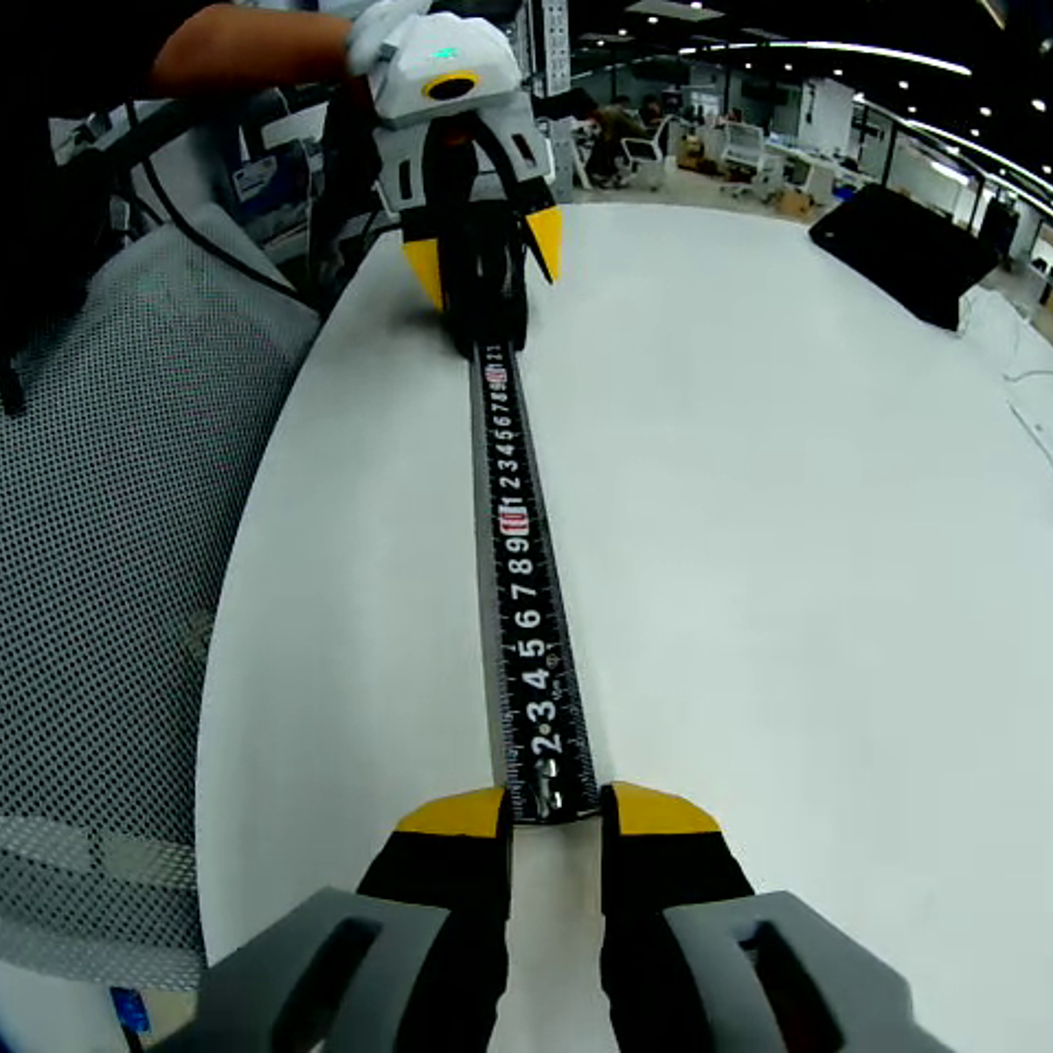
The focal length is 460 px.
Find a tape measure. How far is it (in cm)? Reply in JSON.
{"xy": [549, 777], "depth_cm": 11.5}
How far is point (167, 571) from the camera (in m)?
0.164
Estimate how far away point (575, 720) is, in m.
0.128
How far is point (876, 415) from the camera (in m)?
0.222
